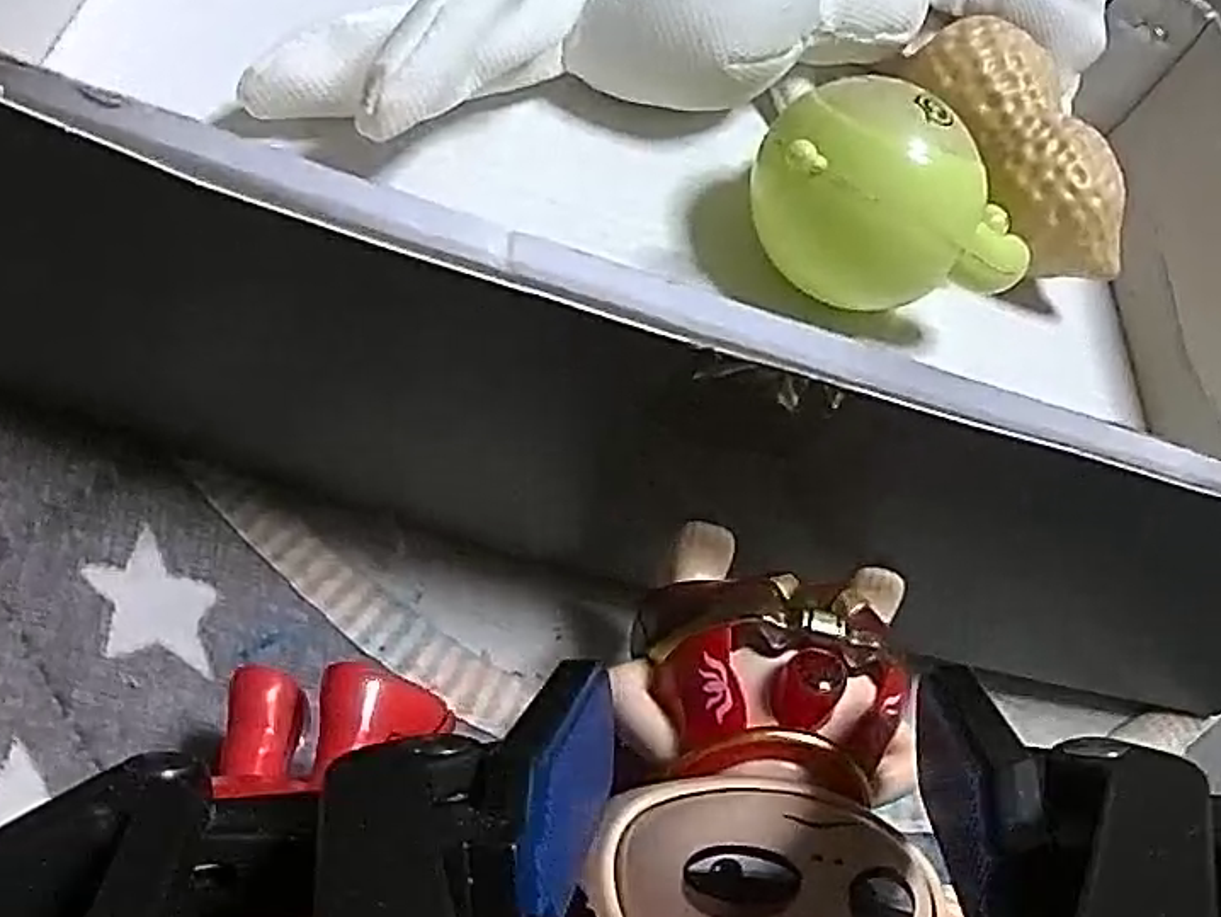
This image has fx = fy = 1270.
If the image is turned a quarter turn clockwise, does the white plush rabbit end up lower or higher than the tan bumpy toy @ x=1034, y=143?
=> higher
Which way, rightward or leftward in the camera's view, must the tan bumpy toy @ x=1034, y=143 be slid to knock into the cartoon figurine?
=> leftward
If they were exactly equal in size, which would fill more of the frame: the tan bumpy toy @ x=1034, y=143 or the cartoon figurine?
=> the cartoon figurine
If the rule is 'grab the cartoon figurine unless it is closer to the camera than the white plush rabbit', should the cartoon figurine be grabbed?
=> no
